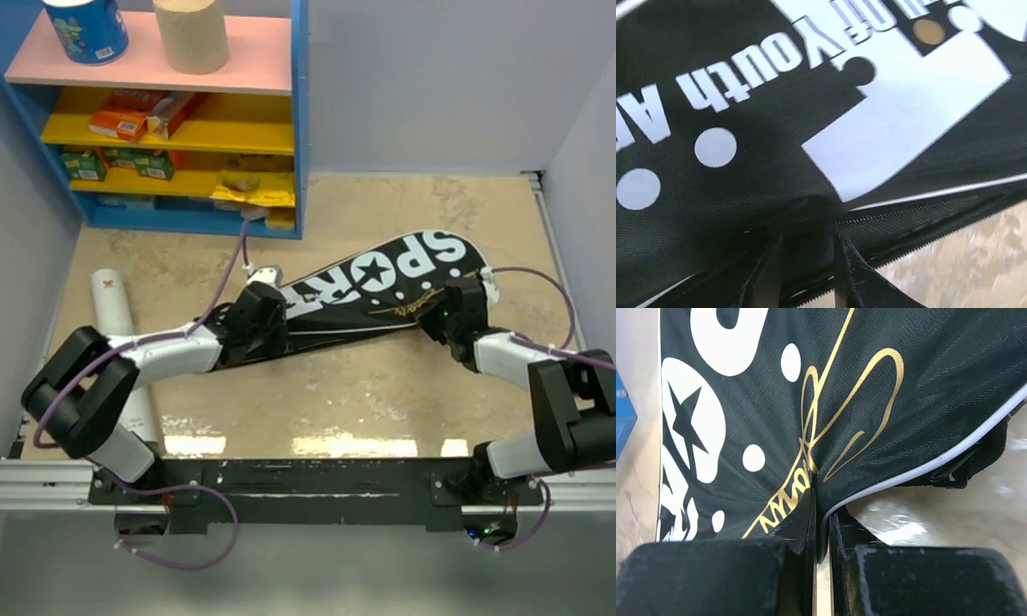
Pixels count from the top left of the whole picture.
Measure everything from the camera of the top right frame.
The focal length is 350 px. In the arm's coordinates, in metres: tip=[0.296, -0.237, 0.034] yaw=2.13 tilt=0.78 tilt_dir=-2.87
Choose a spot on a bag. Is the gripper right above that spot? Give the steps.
Bag: pixel (892, 101)
Going straight down, the gripper lands at: (807, 240)
Offset right in the image ≈ 0.039 m
Offset up in the image ≈ 0.061 m
Image right, in the arm's axes = (cos(yaw), sin(yaw)) = (cos(2.13), sin(2.13)) = (-0.531, 0.848)
Image up, in the arm's axes = (-sin(yaw), cos(yaw)) = (-0.848, -0.531)
Move = offset right * image right + offset up * image up = 0.039 * (-0.531, 0.848) + 0.061 * (-0.848, -0.531) = (-0.072, 0.001) m
Target = tip + move = (0.296, -0.237) + (-0.072, 0.001) = (0.224, -0.236) m
Distance to move = sqrt((-0.072)^2 + 0.001^2) = 0.072 m
Lined up (within 0.02 m)? 0.072 >= 0.02, so no
